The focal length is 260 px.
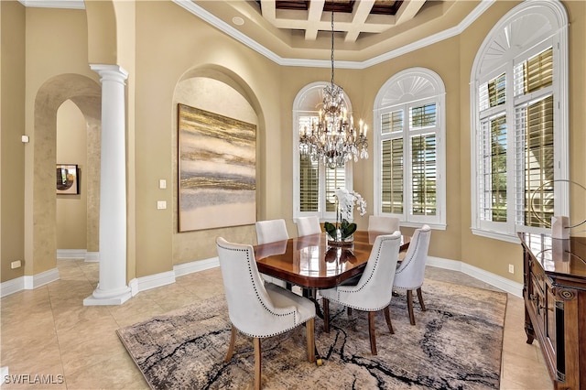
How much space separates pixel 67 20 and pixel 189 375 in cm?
467

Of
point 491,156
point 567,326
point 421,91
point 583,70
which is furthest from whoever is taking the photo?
point 421,91

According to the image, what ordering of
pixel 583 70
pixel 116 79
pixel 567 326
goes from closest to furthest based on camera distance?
1. pixel 567 326
2. pixel 583 70
3. pixel 116 79

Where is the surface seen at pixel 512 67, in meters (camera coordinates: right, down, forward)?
(2.87, -1.67, 3.37)

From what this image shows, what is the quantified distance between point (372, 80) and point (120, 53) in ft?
14.4

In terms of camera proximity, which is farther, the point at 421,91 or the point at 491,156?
the point at 421,91

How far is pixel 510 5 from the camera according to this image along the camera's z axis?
3.36 m

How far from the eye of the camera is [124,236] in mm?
3188

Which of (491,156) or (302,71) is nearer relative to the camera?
(491,156)

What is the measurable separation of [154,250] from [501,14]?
5756 millimetres

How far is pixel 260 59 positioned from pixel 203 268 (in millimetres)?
4048

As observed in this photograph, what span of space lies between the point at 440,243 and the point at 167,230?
14.8ft

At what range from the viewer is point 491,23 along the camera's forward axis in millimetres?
3658

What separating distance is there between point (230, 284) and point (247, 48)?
4.52 metres

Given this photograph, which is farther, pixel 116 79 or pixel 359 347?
pixel 116 79

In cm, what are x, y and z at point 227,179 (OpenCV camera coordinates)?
(-122, -28, 477)

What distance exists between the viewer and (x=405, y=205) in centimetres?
485

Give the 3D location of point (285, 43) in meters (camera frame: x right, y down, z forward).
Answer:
(-0.15, -2.83, 4.80)

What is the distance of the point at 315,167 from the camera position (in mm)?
5422

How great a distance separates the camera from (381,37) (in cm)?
471

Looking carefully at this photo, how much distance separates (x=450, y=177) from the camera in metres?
4.39

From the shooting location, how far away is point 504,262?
3.50 meters

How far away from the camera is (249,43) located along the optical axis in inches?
186
